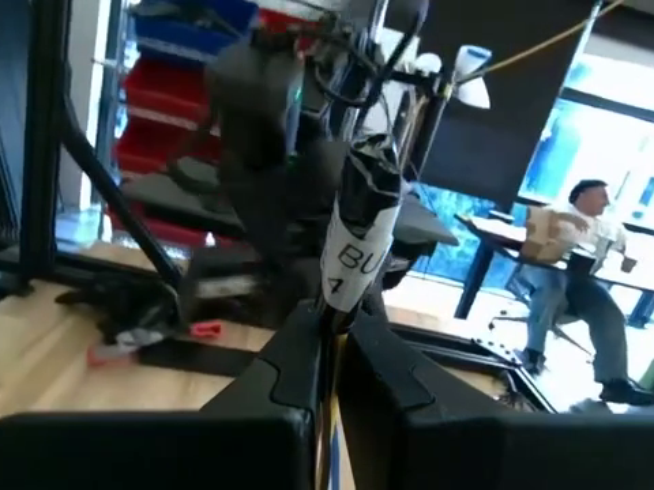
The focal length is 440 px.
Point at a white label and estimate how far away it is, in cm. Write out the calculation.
Pixel: (354, 253)
Edge pixels: (325, 249), (382, 261)
Span in the image = √((382 − 325)² + (261 − 249)²) = 58 px
Real span ≈ 1.1 cm
Distance from the camera = focal length × real span ÷ span in the image = 440 × 1.1 ÷ 58 = 8.3 cm
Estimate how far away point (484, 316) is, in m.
3.07
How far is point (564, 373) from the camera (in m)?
2.46
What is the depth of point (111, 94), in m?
2.41
